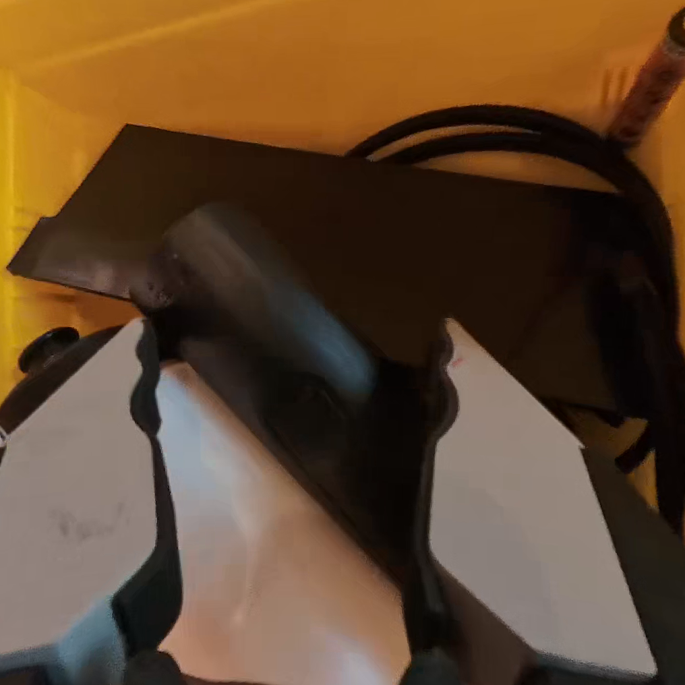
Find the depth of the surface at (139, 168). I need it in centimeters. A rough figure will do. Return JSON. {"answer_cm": 18}
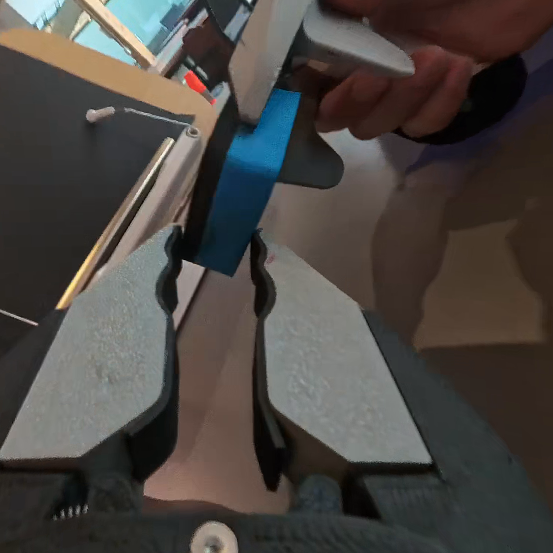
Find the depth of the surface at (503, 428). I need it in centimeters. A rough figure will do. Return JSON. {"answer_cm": 15}
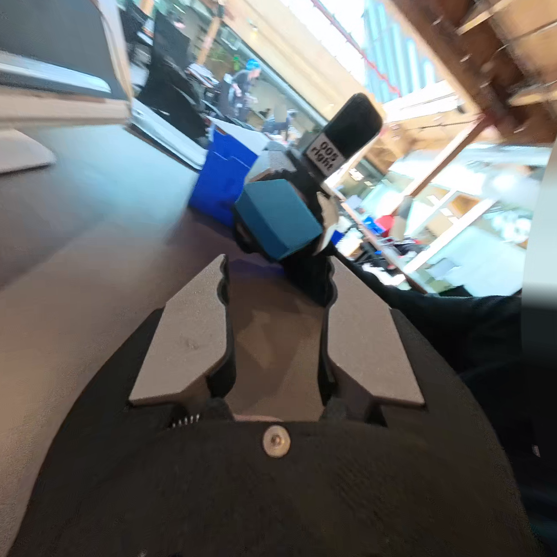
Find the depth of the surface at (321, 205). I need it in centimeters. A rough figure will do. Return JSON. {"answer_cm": 22}
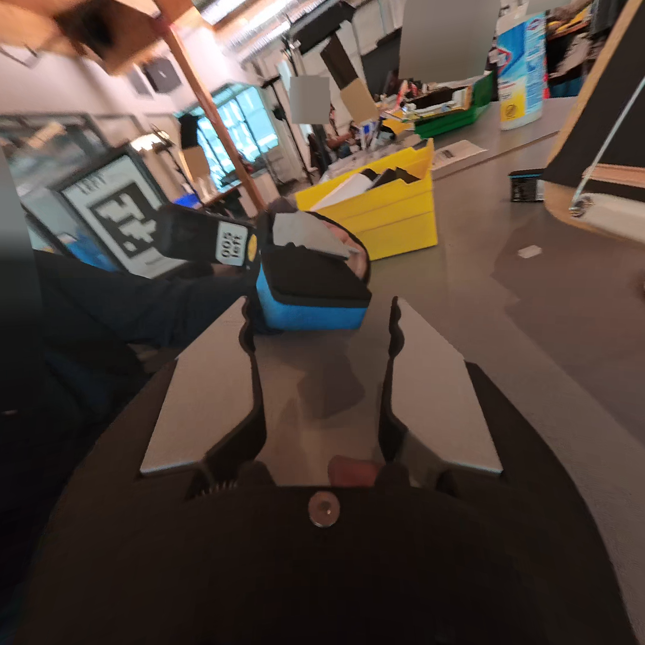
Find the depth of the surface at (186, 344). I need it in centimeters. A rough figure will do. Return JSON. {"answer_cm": 45}
